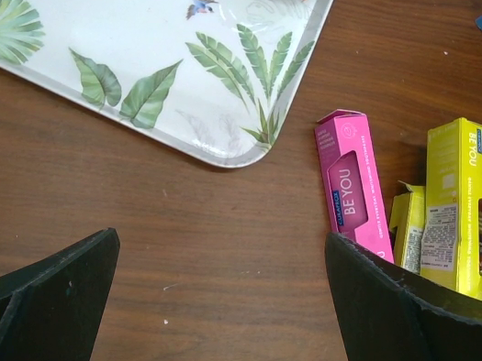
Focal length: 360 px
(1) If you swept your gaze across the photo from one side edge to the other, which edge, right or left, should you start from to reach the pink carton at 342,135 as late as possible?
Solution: left
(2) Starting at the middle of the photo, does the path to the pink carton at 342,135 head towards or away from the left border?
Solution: away from
